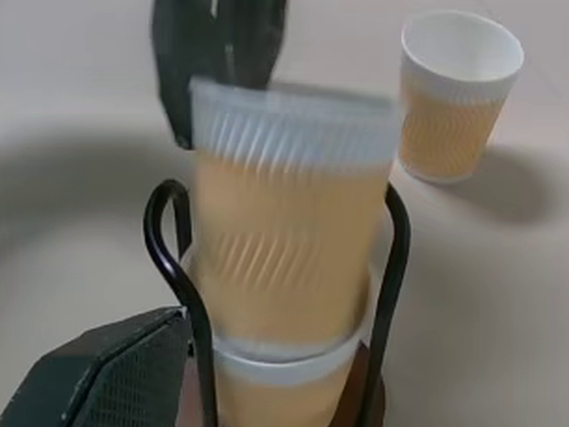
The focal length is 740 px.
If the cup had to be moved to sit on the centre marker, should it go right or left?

Left.

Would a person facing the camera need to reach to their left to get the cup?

Yes.

